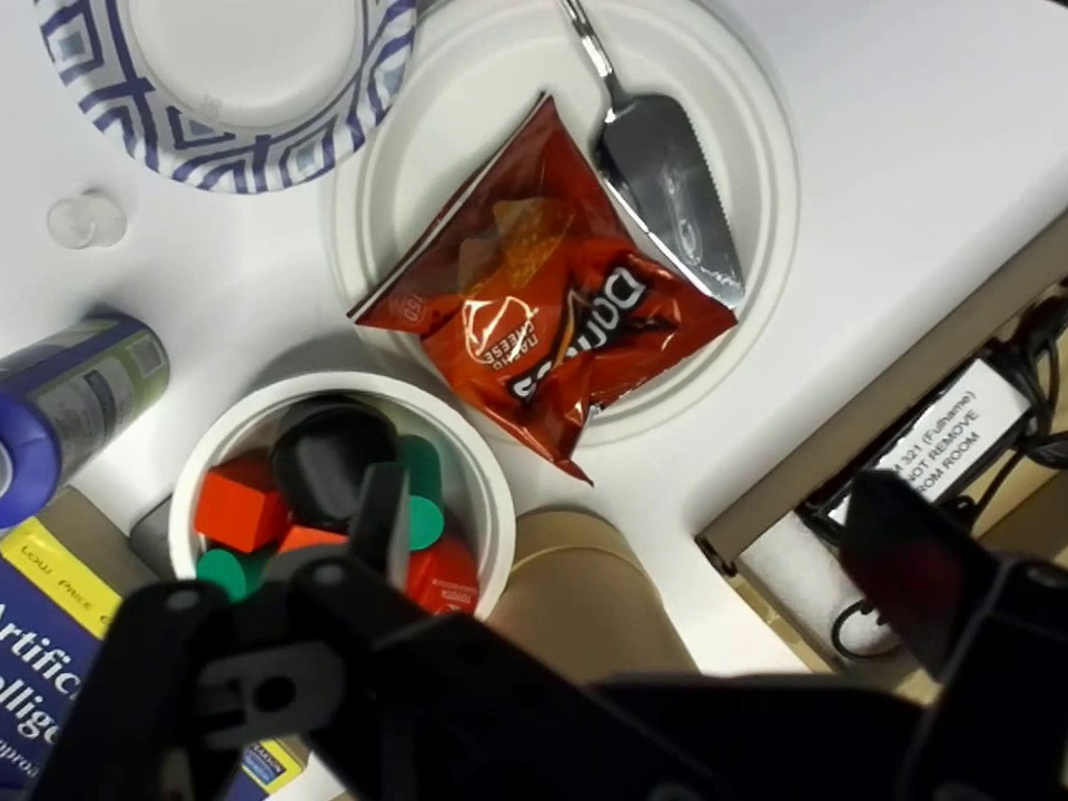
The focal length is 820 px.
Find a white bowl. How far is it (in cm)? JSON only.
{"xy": [423, 415], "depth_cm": 36.4}
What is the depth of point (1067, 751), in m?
0.076
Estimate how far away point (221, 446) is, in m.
0.359
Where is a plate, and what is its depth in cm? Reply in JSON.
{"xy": [239, 96], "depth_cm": 37.2}
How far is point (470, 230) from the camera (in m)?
0.362
